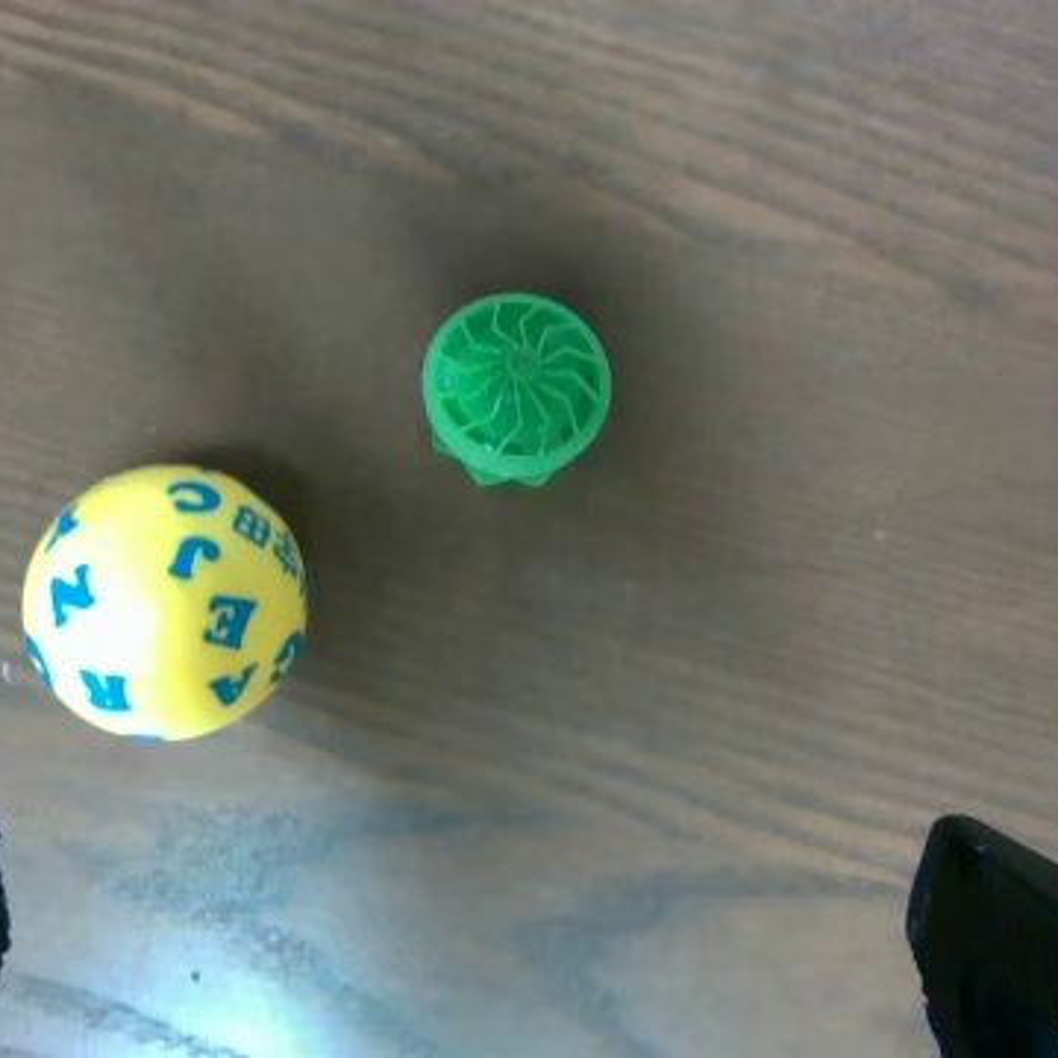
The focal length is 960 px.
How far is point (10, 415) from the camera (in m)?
0.273
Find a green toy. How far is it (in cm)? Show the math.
Position in the image: (518, 386)
Edge pixels: (424, 389), (609, 389)
Size in pixels = 609 − 424 = 185 px
Actual size ≈ 5.0 cm
Depth = focal length × actual size ÷ size in pixels = 960 × 5.0 ÷ 185 = 25.9 cm
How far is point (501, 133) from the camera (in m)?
0.305
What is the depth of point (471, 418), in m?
0.256
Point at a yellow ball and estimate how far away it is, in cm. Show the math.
Position in the image: (166, 574)
Edge pixels: (24, 603), (304, 603)
Size in pixels = 304 − 24 = 280 px
Actual size ≈ 6.1 cm
Depth = focal length × actual size ÷ size in pixels = 960 × 6.1 ÷ 280 = 20.9 cm
